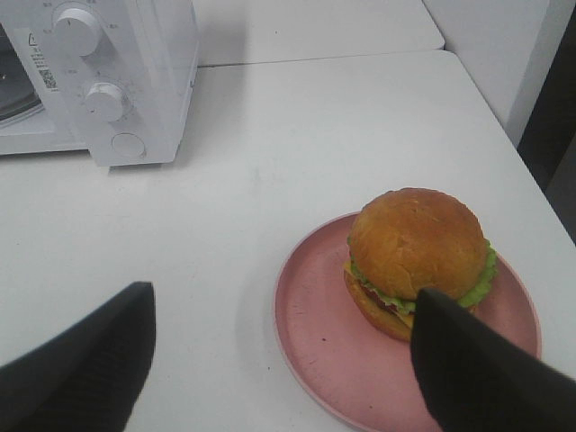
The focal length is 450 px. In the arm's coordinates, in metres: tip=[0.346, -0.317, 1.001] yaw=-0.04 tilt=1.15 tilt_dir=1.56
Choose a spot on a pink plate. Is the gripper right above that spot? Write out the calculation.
Pink plate: pixel (333, 352)
Where the gripper would land: below the picture
Error right in the picture ≈ 0.026 m
Error up in the picture ≈ 0.108 m
Picture right, in the arm's axes = (cos(yaw), sin(yaw)) = (cos(-0.04), sin(-0.04)) = (0.999, -0.040)
Picture up, in the arm's axes = (-sin(yaw), cos(yaw)) = (0.040, 0.999)
Move = error right · picture right + error up · picture up = 0.026 · (0.999, -0.040) + 0.108 · (0.040, 0.999) = (0.030, 0.107) m
Target = tip + move = (0.346, -0.317) + (0.030, 0.107) = (0.376, -0.210) m
Distance to move = √(0.030² + 0.107²) = 0.111 m
Lined up (within 0.02 m)? 0.111 ≥ 0.02, so no
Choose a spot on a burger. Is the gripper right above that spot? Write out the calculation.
Burger: pixel (418, 261)
Where the gripper would land: below the picture
Error right in the picture ≈ 0.086 m
Error up in the picture ≈ 0.131 m
Picture right, in the arm's axes = (cos(yaw), sin(yaw)) = (cos(-0.04), sin(-0.04)) = (0.999, -0.040)
Picture up, in the arm's axes = (-sin(yaw), cos(yaw)) = (0.040, 0.999)
Move = error right · picture right + error up · picture up = 0.086 · (0.999, -0.040) + 0.131 · (0.040, 0.999) = (0.091, 0.127) m
Target = tip + move = (0.346, -0.317) + (0.091, 0.127) = (0.437, -0.190) m
Distance to move = √(0.091² + 0.127²) = 0.156 m
Lined up (within 0.02 m)? 0.156 ≥ 0.02, so no
